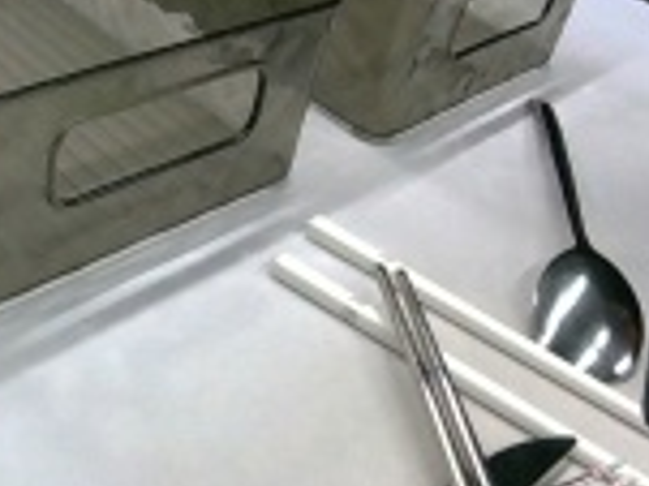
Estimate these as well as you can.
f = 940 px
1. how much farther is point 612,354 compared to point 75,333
About 42 mm.
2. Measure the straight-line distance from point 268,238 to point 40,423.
Around 113 mm.
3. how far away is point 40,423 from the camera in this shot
I'd say 248 mm.
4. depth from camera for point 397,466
I'd estimate 267 mm.
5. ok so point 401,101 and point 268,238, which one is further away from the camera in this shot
point 401,101
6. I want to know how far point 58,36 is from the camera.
Somewhere near 400 mm.
